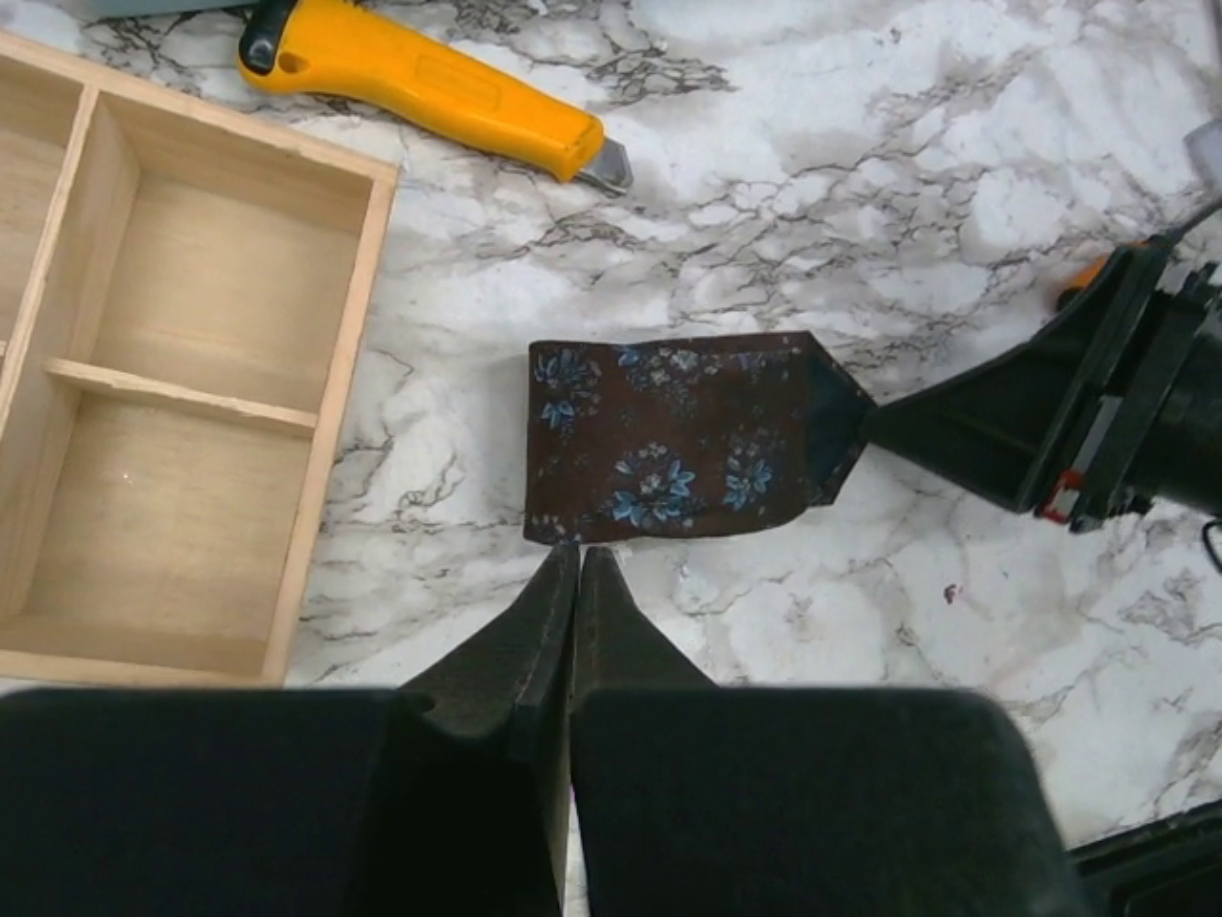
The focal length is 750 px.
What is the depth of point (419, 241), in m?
0.278
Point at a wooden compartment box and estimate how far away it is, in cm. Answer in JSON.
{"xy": [193, 247], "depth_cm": 24.9}
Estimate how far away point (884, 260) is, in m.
0.358
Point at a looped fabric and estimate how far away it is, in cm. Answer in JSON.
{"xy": [694, 438], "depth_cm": 24.4}
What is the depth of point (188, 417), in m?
0.245
